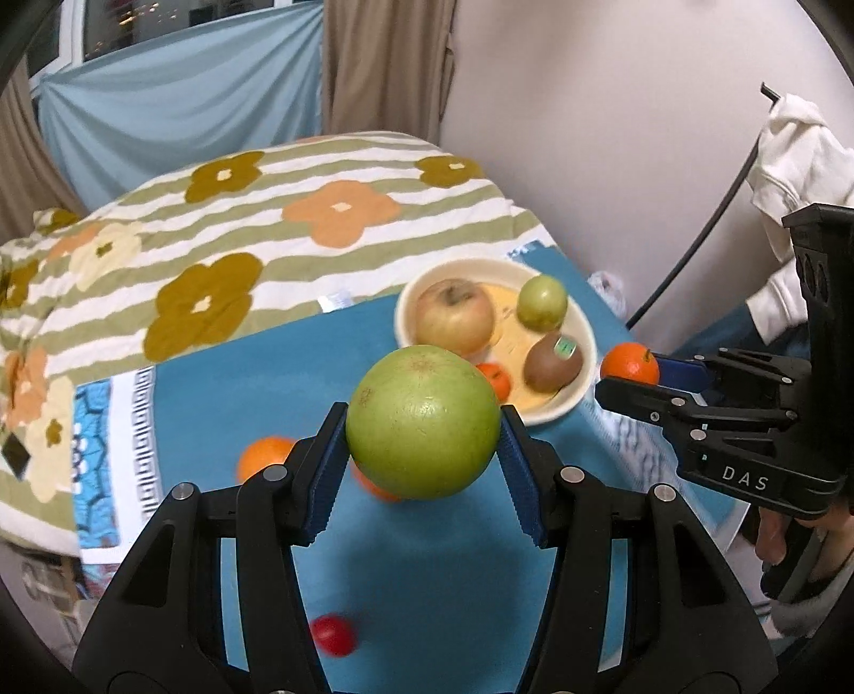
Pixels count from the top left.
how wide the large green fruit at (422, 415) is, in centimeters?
Roughly 4.8 centimeters.
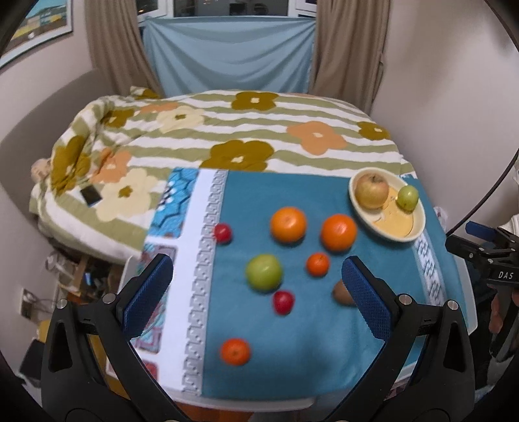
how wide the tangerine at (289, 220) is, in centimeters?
Roughly 5.8 centimeters.
